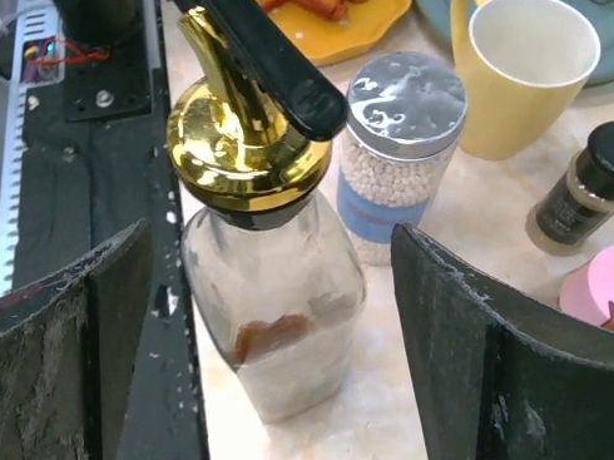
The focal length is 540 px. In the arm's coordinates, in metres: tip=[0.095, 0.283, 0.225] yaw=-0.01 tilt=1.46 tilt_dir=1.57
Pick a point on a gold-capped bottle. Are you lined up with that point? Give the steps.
Gold-capped bottle: at (257, 118)
Where the gripper would land if lowered vertically: (271, 237)
Gap right in the picture ~ -0.001 m
Gap up in the picture ~ -0.001 m
Picture right, in the arm's axes = (cos(yaw), sin(yaw)) = (cos(-0.01), sin(-0.01)) = (1.000, -0.010)
Picture up, in the arm's axes = (-sin(yaw), cos(yaw)) = (0.010, 1.000)
Move = gap right * picture right + gap up * picture up = -0.001 * (1.000, -0.010) + (-0.001) * (0.010, 1.000) = (-0.001, -0.001) m
Goal = tip + move = (0.095, 0.283) + (-0.001, -0.001) = (0.094, 0.282) m
Distance to move = sqrt((-0.001)**2 + (-0.001)**2) = 0.001 m
Lined up (within 0.02 m)? 0.001 < 0.02, so yes
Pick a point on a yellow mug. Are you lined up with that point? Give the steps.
Yellow mug: at (526, 39)
Where the gripper would land if lowered vertically: (271, 237)
Gap right in the picture ~ 0.171 m
Gap up in the picture ~ 0.217 m
Picture right, in the arm's axes = (cos(yaw), sin(yaw)) = (cos(-0.01), sin(-0.01)) = (1.000, -0.010)
Picture up, in the arm's axes = (-sin(yaw), cos(yaw)) = (0.010, 1.000)
Move = gap right * picture right + gap up * picture up = 0.171 * (1.000, -0.010) + 0.217 * (0.010, 1.000) = (0.173, 0.215) m
Goal = tip + move = (0.095, 0.283) + (0.173, 0.215) = (0.268, 0.498) m
Distance to move = sqrt(0.173**2 + 0.215**2) = 0.276 m
Lined up (within 0.02 m)? 0.276 >= 0.02, so no
